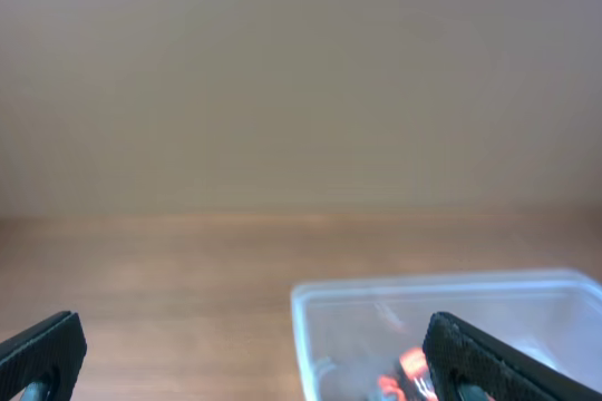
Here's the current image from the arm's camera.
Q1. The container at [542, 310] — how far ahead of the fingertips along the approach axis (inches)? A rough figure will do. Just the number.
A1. 9

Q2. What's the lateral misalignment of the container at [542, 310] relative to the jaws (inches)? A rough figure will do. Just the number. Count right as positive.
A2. +12

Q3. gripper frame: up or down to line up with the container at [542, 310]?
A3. down

